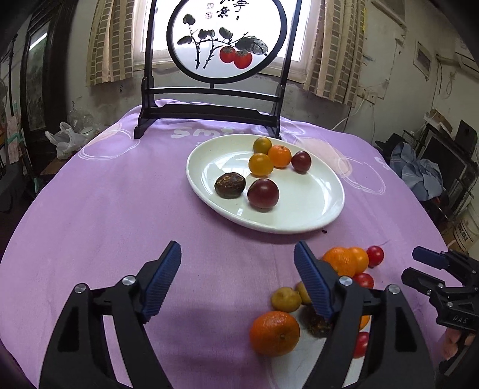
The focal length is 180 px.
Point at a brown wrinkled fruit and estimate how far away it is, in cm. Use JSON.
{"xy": [230, 185], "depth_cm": 24.4}
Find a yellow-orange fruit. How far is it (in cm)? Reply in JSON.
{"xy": [260, 164], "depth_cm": 28.6}
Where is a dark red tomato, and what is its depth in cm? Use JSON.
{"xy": [263, 193], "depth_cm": 22.6}
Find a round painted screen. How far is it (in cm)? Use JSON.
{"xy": [226, 39], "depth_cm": 29.9}
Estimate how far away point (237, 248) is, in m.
0.204
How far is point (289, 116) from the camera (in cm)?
102.9
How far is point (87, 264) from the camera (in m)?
0.147
